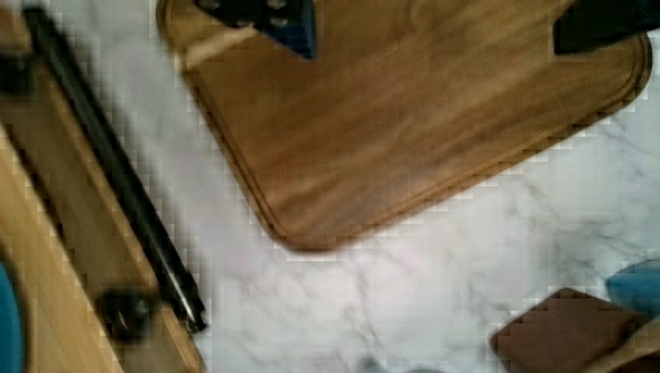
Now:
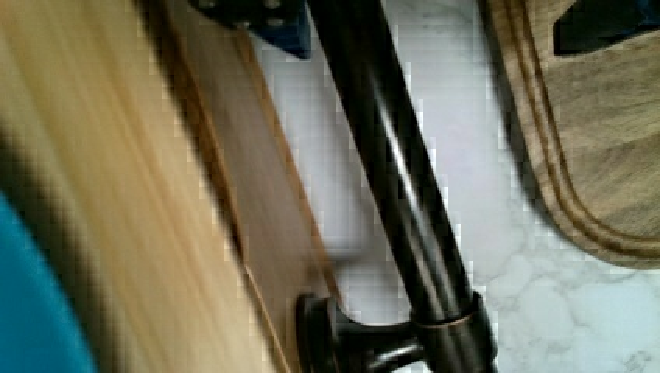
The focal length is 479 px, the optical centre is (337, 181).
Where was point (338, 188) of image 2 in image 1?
hidden
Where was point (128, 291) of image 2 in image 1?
[27, 271]
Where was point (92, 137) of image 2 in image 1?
[12, 217]
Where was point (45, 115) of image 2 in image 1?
out of view
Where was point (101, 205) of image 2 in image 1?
[16, 241]
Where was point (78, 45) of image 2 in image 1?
[7, 188]
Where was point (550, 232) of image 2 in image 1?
[283, 249]
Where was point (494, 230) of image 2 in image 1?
[253, 254]
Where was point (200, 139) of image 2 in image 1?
[50, 213]
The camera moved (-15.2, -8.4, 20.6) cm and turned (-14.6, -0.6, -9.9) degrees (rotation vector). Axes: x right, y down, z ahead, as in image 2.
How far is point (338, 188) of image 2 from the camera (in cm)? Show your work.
In image 1: hidden, so can't triangulate
Estimated depth ~ 24.2 cm
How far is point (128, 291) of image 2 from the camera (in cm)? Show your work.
In image 1: (27, 271)
Lens distortion: small
Corrected for the turn = (27, 271) rotated by (14.6, 0.6, 9.9) degrees = (34, 95)
Parallax in y = 95 - 291 = -196 px
Pixels from centre = 95 - 181 = -86 px
Depth = (focal length * move down - pixels from centre * move ahead) / parallax = (479 * (-8.4) - (-86) * 20.6) / (-196) = (-4023.6 - (-1771.6)) / (-196) = -2252 / (-196) = 11.5 cm
